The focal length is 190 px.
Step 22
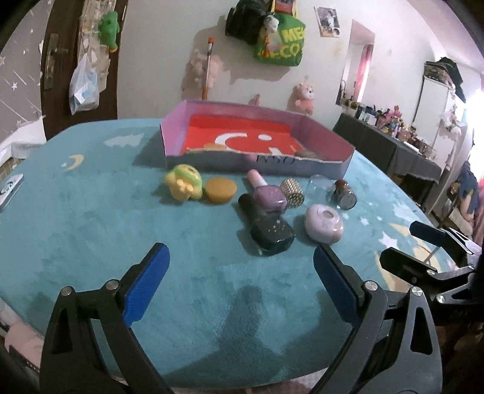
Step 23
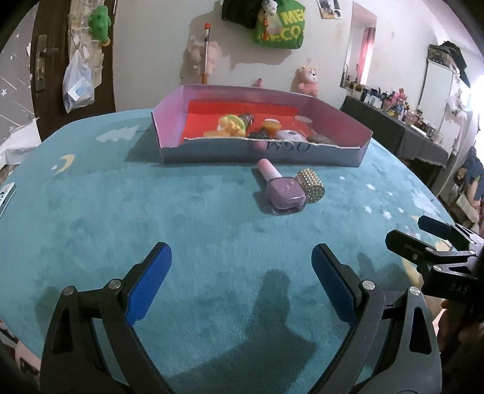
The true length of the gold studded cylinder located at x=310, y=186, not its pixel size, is 1.5 in.
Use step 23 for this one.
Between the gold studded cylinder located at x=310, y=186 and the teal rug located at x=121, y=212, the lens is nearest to the teal rug.
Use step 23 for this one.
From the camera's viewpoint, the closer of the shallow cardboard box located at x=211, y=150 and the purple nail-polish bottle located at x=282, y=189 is the purple nail-polish bottle.
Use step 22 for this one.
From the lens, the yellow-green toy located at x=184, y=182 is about 7.6 in away.
